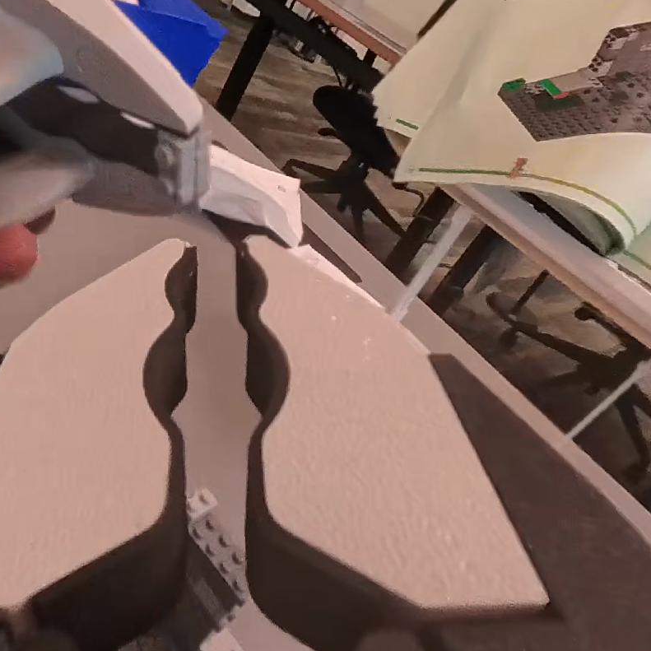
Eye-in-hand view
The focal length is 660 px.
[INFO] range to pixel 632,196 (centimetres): 35.7
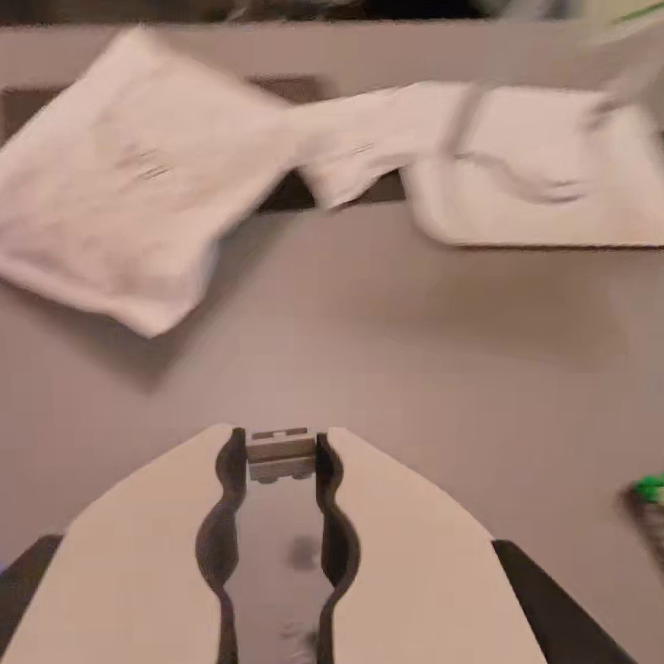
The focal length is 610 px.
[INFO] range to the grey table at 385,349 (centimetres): 42.4
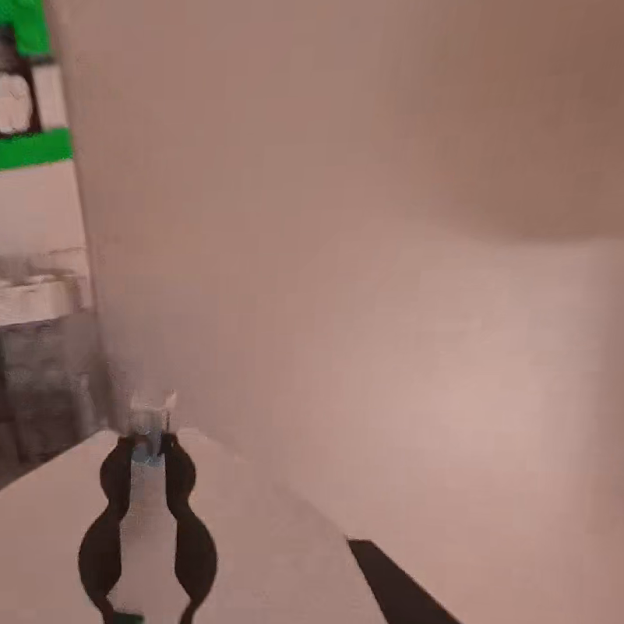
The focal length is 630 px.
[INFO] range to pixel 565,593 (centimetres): 22.1
